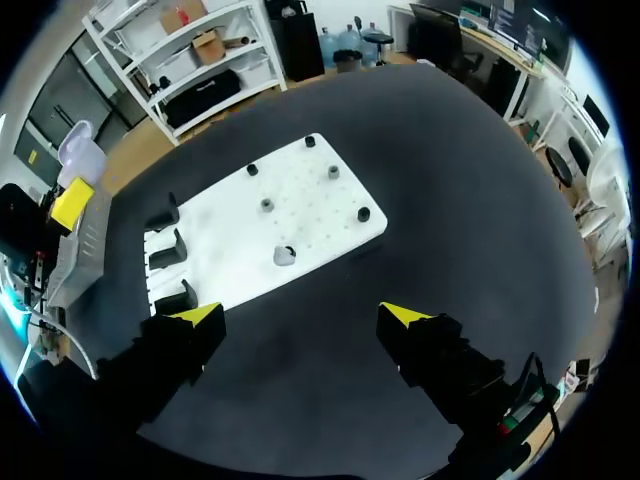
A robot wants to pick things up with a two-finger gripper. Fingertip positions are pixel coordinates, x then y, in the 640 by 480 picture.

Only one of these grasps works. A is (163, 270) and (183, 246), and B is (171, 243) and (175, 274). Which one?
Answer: B

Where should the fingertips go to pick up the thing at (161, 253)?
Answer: [[172, 244], [175, 273]]

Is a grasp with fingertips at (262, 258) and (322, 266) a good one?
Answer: Yes

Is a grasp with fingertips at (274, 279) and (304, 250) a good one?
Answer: Yes

